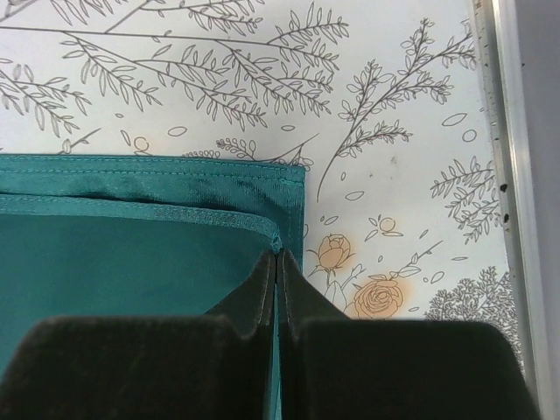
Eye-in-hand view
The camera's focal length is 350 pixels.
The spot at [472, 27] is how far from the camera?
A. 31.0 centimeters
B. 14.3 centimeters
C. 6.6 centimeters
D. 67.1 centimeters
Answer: B. 14.3 centimeters
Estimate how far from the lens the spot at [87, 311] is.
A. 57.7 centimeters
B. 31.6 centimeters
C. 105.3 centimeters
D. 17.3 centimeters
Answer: D. 17.3 centimeters
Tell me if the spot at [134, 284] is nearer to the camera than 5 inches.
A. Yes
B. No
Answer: B. No
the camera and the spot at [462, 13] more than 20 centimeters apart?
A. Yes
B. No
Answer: B. No
